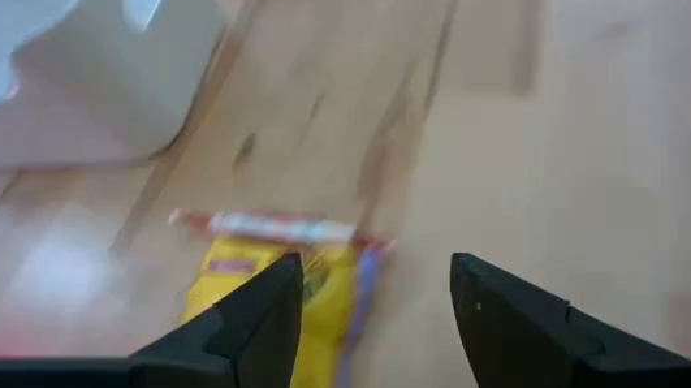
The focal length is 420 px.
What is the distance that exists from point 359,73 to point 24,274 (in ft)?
0.63

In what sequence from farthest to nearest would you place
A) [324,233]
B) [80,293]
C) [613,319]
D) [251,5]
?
1. [251,5]
2. [80,293]
3. [324,233]
4. [613,319]

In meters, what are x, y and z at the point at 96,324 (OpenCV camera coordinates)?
(-0.105, 0.055, 0.175)

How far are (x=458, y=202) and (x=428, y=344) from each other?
0.184 feet

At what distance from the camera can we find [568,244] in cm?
14.9

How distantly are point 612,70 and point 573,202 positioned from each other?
69mm

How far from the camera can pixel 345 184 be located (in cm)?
18.4

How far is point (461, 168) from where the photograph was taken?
0.17 meters

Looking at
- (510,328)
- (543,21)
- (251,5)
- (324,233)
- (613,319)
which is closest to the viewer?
(510,328)

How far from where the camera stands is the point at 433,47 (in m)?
0.21

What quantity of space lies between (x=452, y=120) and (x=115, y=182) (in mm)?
172

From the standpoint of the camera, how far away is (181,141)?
22.2 cm

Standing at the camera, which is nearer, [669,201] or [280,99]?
[669,201]

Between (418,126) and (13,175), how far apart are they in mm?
232

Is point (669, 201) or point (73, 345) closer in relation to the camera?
point (669, 201)

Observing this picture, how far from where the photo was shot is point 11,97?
174mm

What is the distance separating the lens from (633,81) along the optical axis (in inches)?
6.97

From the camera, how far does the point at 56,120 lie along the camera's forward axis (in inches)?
7.44

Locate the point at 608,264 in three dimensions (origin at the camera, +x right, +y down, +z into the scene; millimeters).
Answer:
(88, 24, 142)

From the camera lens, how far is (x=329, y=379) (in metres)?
0.14

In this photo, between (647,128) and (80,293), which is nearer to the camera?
(647,128)

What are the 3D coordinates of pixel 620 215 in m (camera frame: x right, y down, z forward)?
(0.097, 0.008, 0.150)
